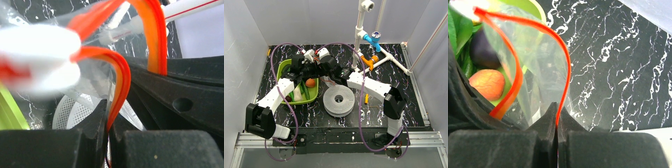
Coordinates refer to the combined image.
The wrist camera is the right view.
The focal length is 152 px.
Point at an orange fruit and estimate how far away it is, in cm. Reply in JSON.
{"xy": [487, 84], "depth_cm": 26.8}
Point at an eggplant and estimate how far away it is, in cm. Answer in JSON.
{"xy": [482, 52], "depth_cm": 27.5}
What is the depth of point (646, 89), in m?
0.402
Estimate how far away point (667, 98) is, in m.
0.409
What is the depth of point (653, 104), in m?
0.397
